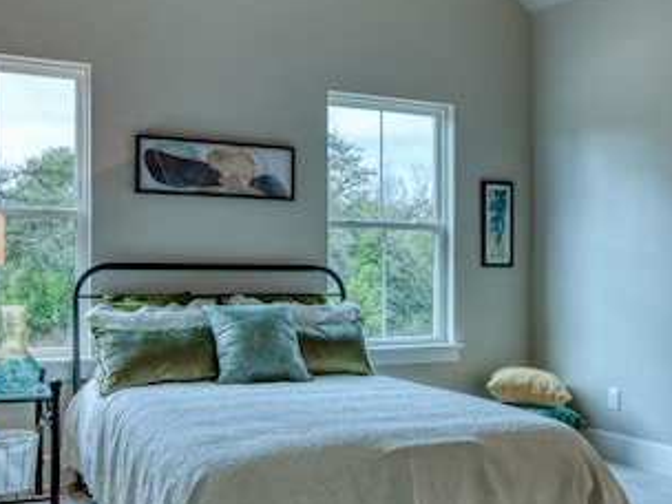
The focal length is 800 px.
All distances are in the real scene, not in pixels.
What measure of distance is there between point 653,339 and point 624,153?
3.69 feet

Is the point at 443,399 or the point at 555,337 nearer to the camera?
the point at 443,399

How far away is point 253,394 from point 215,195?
1.47 m

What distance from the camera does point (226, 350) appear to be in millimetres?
3801

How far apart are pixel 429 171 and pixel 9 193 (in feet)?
8.96

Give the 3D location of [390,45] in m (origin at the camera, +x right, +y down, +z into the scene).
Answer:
(0.33, -1.32, 5.17)

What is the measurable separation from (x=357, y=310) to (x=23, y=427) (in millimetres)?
1876

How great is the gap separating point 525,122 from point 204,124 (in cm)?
241

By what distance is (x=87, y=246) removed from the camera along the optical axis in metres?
4.17

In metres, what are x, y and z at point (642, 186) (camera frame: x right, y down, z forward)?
(1.79, -0.39, 4.95)

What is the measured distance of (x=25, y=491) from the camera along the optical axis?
3575 mm

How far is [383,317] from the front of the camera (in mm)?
5230

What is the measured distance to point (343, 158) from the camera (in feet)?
16.6

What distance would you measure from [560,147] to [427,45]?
1.12 metres

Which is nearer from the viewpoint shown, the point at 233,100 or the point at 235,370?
the point at 235,370

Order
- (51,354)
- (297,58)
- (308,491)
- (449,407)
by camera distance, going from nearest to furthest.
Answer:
(308,491) < (449,407) < (51,354) < (297,58)

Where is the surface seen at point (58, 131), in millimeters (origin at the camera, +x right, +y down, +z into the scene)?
(-1483, -643, 4137)

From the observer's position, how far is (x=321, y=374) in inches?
160

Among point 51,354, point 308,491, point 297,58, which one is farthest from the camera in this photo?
point 297,58

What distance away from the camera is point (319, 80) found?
16.0ft

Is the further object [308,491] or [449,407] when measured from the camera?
[449,407]

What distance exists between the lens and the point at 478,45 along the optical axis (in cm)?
554

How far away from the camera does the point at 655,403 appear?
4859 millimetres
